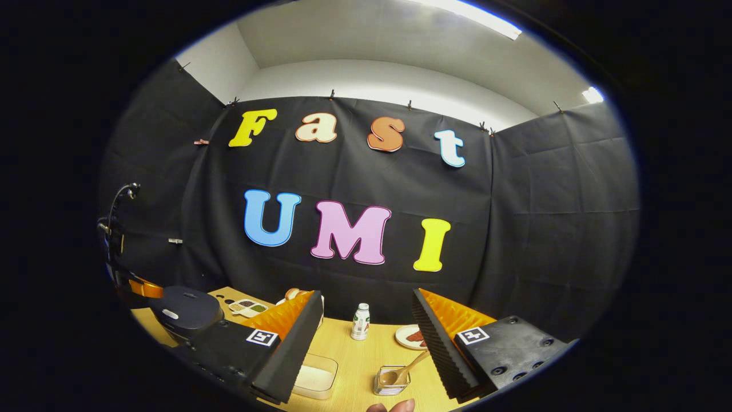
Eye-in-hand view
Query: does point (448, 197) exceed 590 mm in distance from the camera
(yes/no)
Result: yes
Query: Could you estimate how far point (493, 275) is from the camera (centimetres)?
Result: Point (493, 275) sits about 83.5 cm away.
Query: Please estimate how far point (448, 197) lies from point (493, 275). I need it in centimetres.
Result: That's roughly 60.6 cm.
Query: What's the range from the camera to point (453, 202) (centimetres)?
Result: Around 98.2 cm.
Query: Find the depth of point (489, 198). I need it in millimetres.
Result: Somewhere near 1023 mm.
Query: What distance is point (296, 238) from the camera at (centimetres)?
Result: Estimated at 85.5 cm.
